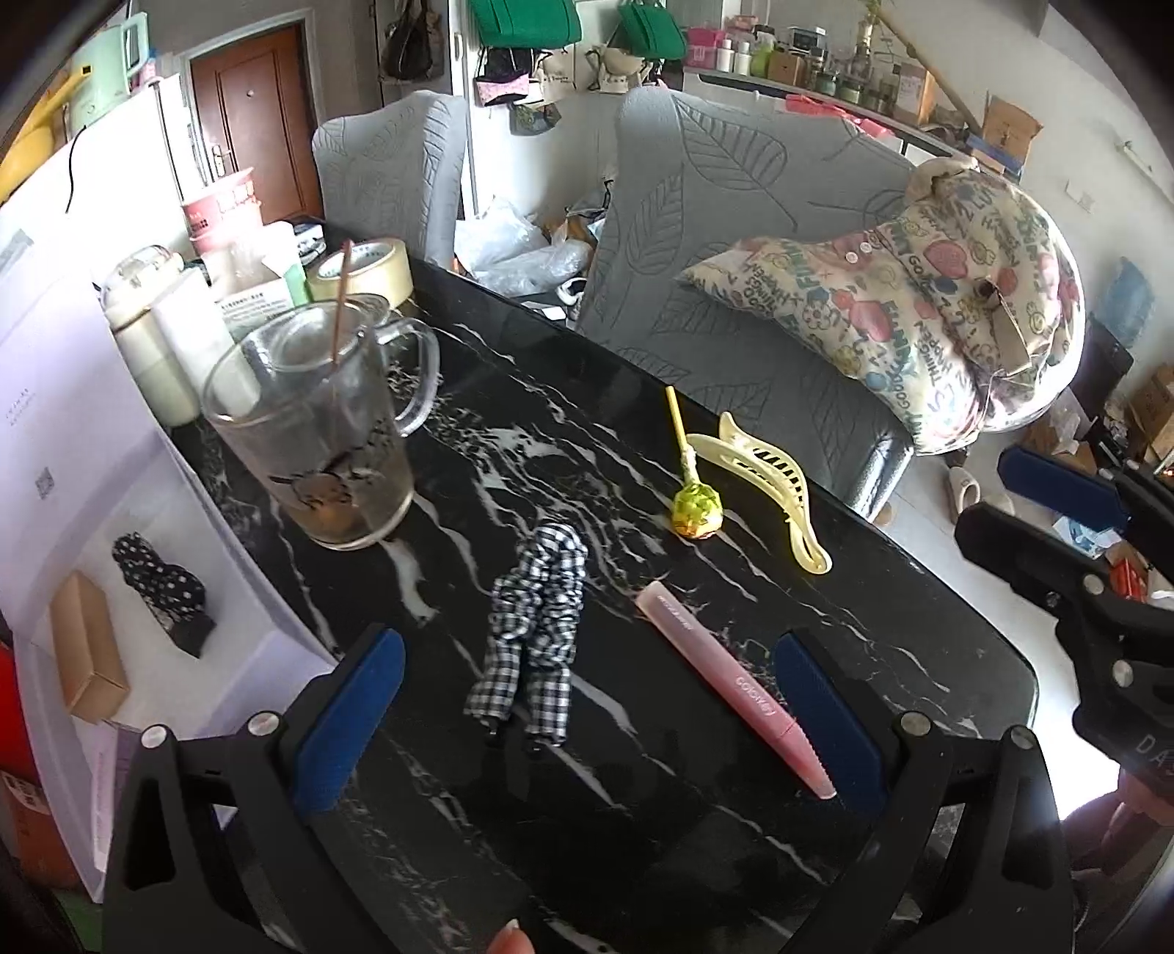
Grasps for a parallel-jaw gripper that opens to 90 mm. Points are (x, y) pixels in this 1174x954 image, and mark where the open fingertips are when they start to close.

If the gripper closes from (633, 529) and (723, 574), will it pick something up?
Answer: No

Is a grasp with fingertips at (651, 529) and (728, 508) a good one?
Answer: Yes

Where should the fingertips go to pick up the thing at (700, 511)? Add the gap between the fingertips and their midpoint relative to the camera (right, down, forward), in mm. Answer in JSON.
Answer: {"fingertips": [[650, 489], [707, 470]], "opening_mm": 35, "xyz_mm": [50, -9, 234]}

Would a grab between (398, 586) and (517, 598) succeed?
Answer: No

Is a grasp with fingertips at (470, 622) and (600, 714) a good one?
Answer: Yes

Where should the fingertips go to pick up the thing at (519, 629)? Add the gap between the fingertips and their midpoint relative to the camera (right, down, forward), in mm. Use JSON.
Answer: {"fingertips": [[468, 630], [600, 647]], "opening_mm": 59, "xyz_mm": [-23, 63, 190]}

